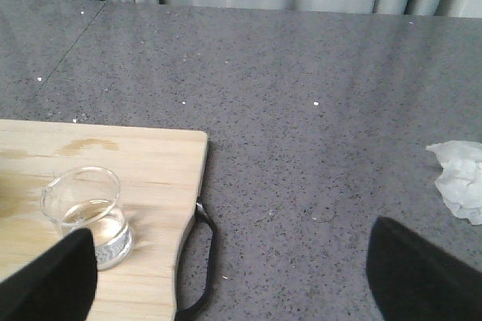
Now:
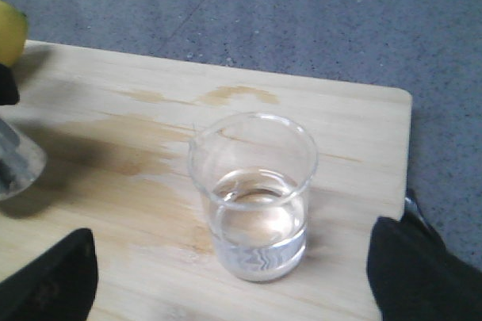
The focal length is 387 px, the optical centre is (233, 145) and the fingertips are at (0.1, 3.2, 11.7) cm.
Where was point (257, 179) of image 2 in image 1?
[93, 206]
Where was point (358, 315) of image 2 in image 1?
[160, 275]
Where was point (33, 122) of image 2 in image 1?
out of view
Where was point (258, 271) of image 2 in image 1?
[100, 263]
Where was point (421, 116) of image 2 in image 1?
[218, 147]
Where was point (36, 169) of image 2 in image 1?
out of view
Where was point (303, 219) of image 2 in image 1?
[123, 224]
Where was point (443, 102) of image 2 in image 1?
[232, 136]
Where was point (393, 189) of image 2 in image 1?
[188, 199]
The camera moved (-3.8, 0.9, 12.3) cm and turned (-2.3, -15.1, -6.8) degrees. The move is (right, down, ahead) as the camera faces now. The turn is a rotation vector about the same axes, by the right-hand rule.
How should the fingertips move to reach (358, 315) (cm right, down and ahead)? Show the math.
Same point in image 1: (160, 275)
Lens distortion: small
Without the rotation = (160, 275) rotated by (2.3, 15.1, 6.8) degrees = (249, 252)
Parallax in x = 249 - 358 = -109 px
Pixels from centre = 249 - 233 = 16 px
Depth = (focal length * move right - pixels from centre * move ahead) / parallax = (387 * (-3.8) - 16 * 12.3) / (-109) = (-1470.6 - 196.8) / (-109) = -1667.4 / (-109) = 15.3 cm
Right of the camera = (x - centre x) * depth / focal length = (358 - 233) * 15.3 / 387 = 4.9 cm
Down from the camera = (y - centre y) * depth / focal length = (315 - 145) * 15.3 / 387 = 6.7 cm
From the fingertips = (right, down, depth) - fingertips = (4.9, 6.7, 15.3) - (0.1, 3.2, 11.7) = (4.8, 3.5, 3.6) cm
Between the fingers? no
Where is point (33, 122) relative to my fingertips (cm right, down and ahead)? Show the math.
Same point in image 1: out of view, so can't triangulate
Depth: about 26.8 cm
Right of the camera: about -13.7 cm
Down from the camera: about -1.6 cm
From the fingertips = (right, down, depth) - fingertips = (-13.7, -1.6, 26.8) - (0.1, 3.2, 11.7) = (-13.8, -4.8, 15.1) cm
Between the fingers? no
